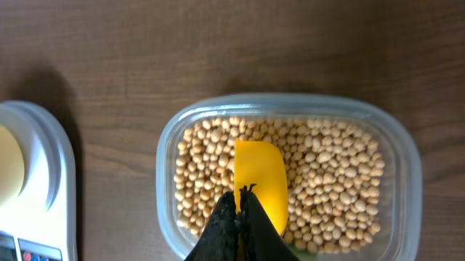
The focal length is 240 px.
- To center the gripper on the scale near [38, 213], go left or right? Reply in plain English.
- In the photo, the scale near [38, 213] is found to the left of the gripper.
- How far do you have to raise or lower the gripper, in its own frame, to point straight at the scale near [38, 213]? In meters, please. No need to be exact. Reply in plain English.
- The up/down offset of the scale near [38, 213] from the tool axis, in the gripper's frame, is 0.12 m down.
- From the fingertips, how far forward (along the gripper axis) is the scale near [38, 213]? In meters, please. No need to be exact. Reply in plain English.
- Counting only the direction the gripper points, the scale near [38, 213] is ahead of the jaw tips by 0.12 m.
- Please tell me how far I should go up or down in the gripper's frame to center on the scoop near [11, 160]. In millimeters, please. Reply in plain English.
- The up/down offset of the scoop near [11, 160] from the tool axis, in the gripper frame, is 56 mm down.
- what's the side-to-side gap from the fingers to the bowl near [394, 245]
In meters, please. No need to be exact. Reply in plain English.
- Measured left/right from the fingertips, the bowl near [394, 245] sits 0.09 m to the right.
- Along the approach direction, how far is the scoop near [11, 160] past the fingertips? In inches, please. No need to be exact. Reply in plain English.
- The remaining forward travel before the fingers are even with the scoop near [11, 160] is 5 in.
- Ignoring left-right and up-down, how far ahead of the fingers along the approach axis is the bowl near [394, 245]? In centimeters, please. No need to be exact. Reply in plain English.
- The approach-axis offset between the TCP and the bowl near [394, 245] is 2 cm.
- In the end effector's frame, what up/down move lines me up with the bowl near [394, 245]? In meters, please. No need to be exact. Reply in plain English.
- The up/down offset of the bowl near [394, 245] from the tool axis, in the gripper frame, is 0.05 m down.
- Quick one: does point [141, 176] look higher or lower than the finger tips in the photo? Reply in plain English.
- In the photo, point [141, 176] appears higher than the finger tips.
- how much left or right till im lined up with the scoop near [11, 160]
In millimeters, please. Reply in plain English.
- In the left-right direction, the scoop near [11, 160] is displaced from the claw by 222 mm to the left.
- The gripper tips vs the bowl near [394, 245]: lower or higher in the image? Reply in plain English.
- The gripper tips are higher in the image.
